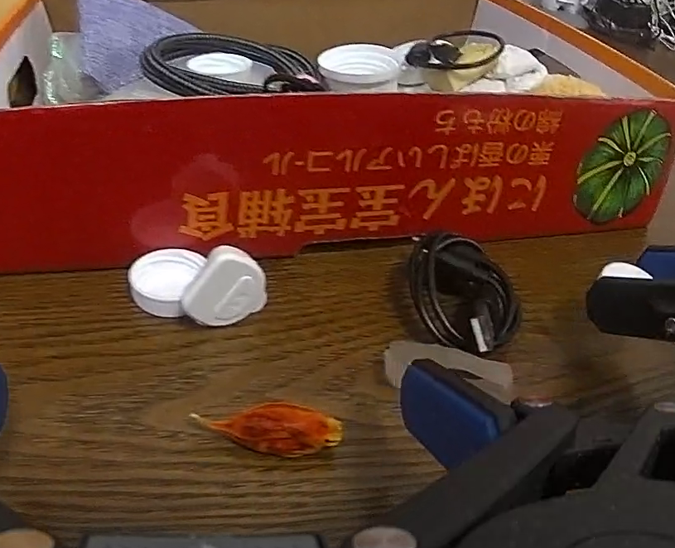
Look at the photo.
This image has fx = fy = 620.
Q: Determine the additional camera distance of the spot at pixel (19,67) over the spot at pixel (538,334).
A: 47 millimeters
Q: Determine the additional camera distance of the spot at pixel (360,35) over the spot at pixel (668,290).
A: 259 millimeters
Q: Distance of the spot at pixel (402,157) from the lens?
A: 230 millimeters
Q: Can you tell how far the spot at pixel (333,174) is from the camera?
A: 226 millimeters
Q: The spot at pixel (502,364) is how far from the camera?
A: 201 millimeters
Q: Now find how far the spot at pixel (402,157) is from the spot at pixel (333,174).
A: 27 millimeters
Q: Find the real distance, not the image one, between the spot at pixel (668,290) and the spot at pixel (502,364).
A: 61 millimeters
